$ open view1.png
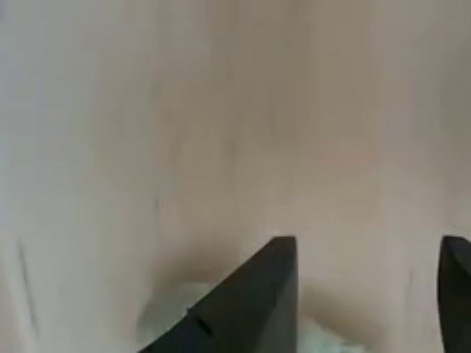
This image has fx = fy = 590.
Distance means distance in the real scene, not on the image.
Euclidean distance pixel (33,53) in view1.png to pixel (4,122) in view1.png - 1.8 centimetres
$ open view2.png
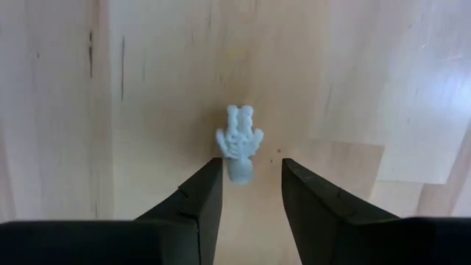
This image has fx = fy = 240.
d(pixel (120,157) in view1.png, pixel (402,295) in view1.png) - 7.4 centimetres
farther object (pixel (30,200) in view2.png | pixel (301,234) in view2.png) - pixel (30,200) in view2.png
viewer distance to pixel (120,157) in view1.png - 14.0 centimetres
